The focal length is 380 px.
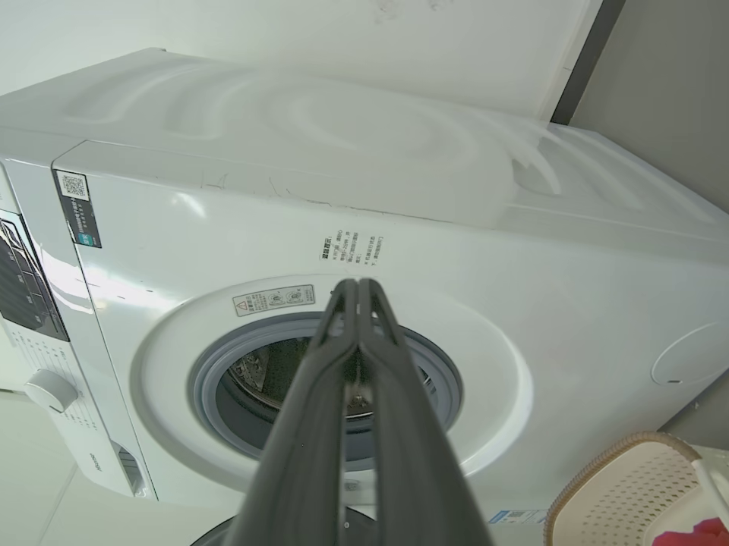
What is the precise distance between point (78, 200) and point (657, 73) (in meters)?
0.846

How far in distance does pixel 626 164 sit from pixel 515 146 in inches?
8.67

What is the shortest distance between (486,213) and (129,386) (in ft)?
1.405

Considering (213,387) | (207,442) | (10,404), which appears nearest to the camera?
(213,387)

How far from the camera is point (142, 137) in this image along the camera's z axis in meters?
0.320

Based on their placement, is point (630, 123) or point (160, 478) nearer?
point (160, 478)

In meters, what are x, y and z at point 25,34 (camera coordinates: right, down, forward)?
(-0.697, -0.492, 0.712)

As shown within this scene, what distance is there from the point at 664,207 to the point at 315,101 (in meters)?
0.488

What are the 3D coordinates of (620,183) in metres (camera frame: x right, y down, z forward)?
(0.352, -0.123, 0.516)

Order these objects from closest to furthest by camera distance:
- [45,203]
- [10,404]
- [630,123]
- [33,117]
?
[45,203] < [33,117] < [630,123] < [10,404]

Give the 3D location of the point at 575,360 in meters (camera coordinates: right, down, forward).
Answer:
(0.232, 0.096, 0.416)

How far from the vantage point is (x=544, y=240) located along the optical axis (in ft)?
1.053

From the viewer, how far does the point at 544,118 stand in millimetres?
861

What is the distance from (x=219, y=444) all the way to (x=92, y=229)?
0.374 meters

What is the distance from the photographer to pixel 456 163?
1.444 feet

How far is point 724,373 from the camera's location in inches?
17.94

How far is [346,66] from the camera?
784 millimetres

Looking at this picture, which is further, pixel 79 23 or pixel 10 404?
pixel 10 404

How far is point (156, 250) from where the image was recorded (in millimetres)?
308

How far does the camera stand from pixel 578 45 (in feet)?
2.500

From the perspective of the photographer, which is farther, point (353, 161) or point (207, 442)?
point (207, 442)

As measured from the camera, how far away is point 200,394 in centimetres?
45.7

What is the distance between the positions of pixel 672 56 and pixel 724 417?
55.2 centimetres
